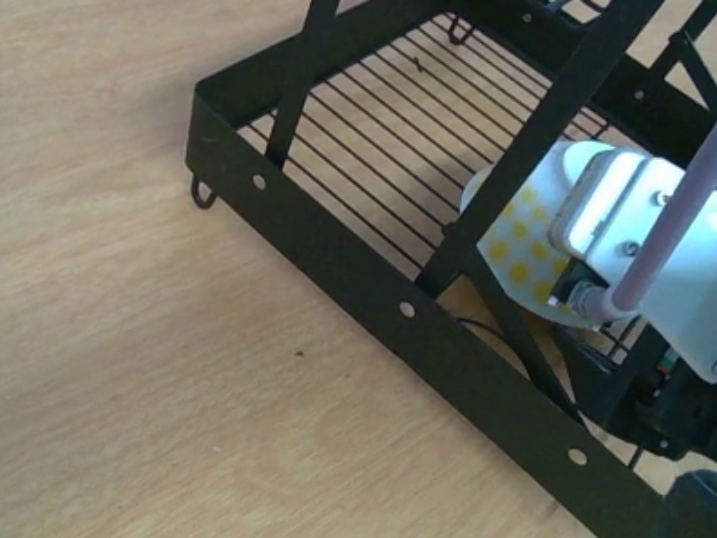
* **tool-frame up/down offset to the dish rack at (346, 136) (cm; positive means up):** -6
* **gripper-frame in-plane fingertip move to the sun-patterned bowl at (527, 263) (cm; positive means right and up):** 11, -9
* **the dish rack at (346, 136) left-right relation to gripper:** right
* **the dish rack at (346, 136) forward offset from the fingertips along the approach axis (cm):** 38
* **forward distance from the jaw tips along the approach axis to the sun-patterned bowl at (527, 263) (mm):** 266
